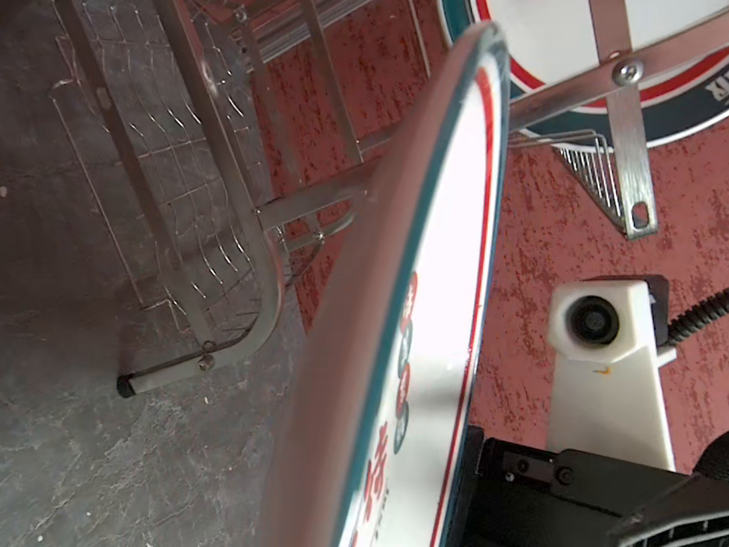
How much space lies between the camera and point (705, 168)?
0.70 metres

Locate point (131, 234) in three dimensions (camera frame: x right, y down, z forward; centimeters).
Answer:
(-19.5, -3.2, 41.8)

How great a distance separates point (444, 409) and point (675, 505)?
0.251ft

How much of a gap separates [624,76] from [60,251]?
327 mm

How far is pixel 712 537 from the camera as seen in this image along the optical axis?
189 mm

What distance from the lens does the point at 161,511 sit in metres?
0.36

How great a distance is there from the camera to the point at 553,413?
27.0 centimetres

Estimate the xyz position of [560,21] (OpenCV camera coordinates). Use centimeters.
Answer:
(10.3, -12.8, 34.5)

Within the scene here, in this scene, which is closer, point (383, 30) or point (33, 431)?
point (33, 431)

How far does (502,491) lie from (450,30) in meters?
0.23

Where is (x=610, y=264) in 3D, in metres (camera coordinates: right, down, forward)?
(0.281, -0.004, 0.713)

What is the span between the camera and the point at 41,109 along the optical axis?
357 millimetres

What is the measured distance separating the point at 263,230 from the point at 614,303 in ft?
0.56

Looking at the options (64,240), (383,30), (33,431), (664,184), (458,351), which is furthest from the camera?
(383,30)

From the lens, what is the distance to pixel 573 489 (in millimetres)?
241

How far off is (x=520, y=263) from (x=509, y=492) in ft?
1.65

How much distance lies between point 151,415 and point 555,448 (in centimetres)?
27.7

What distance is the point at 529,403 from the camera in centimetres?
72.4

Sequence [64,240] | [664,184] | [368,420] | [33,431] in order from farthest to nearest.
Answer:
[664,184], [64,240], [33,431], [368,420]

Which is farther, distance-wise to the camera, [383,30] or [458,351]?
[383,30]

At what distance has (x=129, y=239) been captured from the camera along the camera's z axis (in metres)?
0.41

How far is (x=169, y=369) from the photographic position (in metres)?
0.34
